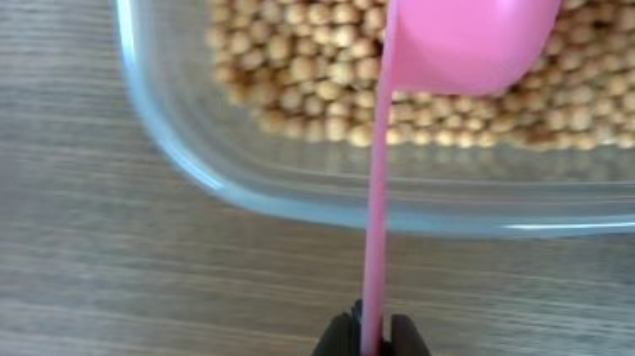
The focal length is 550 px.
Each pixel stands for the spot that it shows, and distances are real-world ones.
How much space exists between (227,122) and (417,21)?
52 millimetres

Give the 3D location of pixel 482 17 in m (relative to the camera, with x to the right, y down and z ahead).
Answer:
(0.034, -0.033, 0.109)

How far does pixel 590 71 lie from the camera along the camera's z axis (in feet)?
0.477

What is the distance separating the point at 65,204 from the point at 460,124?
14.7 cm

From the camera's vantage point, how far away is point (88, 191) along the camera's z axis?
210 millimetres

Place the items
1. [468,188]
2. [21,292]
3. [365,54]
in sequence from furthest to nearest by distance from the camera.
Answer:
1. [21,292]
2. [365,54]
3. [468,188]

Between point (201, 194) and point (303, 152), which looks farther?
point (201, 194)

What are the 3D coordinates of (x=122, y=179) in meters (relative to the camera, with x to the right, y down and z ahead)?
(-0.070, 0.000, 0.207)

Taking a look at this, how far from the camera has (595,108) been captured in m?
0.147

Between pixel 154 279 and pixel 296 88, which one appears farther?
pixel 154 279

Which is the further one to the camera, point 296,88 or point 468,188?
point 296,88

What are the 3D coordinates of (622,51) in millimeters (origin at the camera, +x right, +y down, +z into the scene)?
(86, -35, 144)

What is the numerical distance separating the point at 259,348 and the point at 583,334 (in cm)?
12.8

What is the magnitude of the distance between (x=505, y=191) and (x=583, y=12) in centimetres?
6.2

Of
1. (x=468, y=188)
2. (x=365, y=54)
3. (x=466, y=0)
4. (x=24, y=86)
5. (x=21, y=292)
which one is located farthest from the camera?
(x=21, y=292)

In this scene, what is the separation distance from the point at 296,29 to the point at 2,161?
0.128 m

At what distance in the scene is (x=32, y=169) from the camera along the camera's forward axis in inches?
8.22

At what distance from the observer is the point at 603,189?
0.126 m

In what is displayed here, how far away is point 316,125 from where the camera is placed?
0.154 meters

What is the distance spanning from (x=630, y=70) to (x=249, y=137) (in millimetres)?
106

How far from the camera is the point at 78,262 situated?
0.218 meters

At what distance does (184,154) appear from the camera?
126 mm

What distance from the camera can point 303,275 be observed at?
0.212 m
